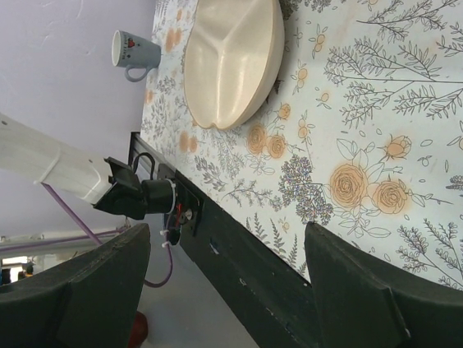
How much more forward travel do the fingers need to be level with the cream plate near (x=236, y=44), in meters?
0.297 m

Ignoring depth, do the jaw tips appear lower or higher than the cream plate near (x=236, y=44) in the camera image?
lower

